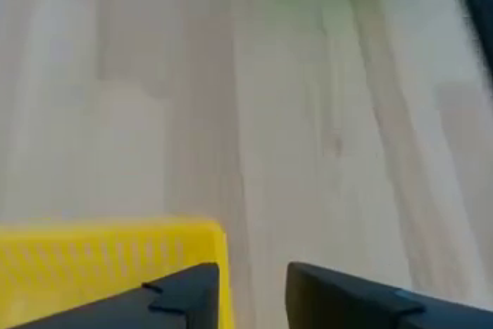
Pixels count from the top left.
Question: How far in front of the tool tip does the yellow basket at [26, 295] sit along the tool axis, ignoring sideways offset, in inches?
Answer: 5

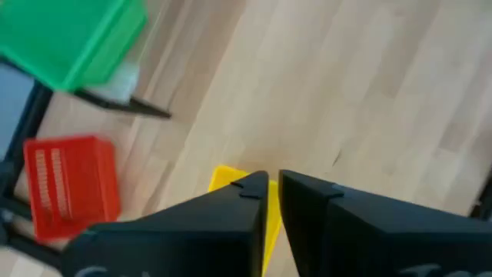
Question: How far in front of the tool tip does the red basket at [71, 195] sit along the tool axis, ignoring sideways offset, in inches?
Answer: 10

